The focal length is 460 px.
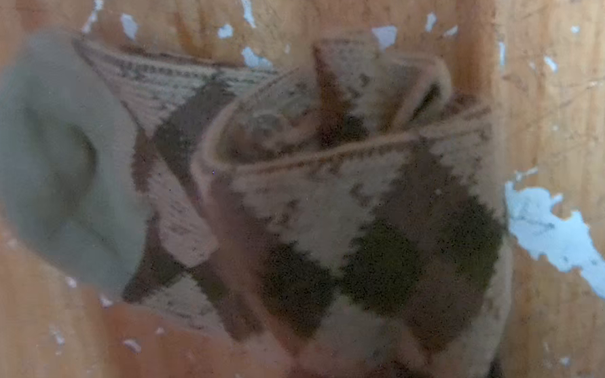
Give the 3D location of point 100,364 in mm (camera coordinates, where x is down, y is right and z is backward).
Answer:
(60, -71, -218)

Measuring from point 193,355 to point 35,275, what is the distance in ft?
0.26

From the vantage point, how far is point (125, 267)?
16.1 cm

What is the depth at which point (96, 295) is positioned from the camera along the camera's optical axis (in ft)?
0.66

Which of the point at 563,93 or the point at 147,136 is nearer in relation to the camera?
the point at 563,93

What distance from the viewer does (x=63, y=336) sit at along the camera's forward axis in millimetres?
226

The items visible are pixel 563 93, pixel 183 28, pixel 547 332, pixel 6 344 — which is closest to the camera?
pixel 563 93

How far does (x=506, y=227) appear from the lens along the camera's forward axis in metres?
0.10

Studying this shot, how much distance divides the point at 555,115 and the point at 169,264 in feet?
0.38

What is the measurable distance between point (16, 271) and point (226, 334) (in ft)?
0.36

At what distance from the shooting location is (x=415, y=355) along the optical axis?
0.08 m

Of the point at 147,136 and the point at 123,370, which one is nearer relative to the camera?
the point at 147,136

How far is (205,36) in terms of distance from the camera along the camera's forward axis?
0.13 m

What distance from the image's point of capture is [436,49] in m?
0.09

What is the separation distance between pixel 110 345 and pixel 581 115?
0.19 metres

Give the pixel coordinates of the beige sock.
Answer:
(341, 224)

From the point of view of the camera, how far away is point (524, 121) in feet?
0.28

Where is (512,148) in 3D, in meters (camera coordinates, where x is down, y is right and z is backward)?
(-0.007, 0.044, -0.089)
